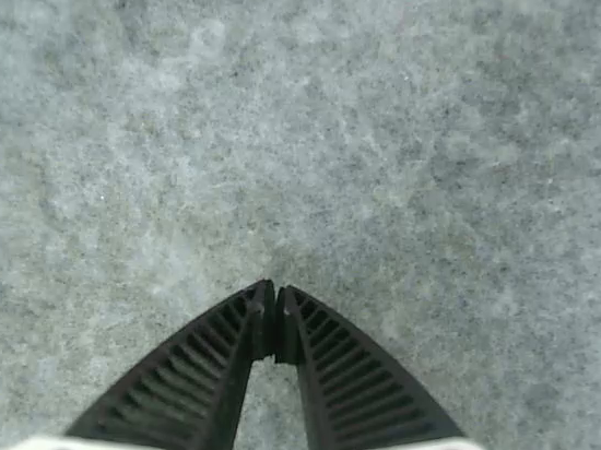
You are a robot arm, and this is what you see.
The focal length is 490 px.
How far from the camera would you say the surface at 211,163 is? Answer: ~14.4 cm.
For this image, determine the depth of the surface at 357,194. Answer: ~14.4 cm.
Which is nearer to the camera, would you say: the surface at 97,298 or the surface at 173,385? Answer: The surface at 173,385.
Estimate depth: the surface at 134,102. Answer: ~14.5 cm.
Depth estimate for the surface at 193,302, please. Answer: ~14.1 cm.
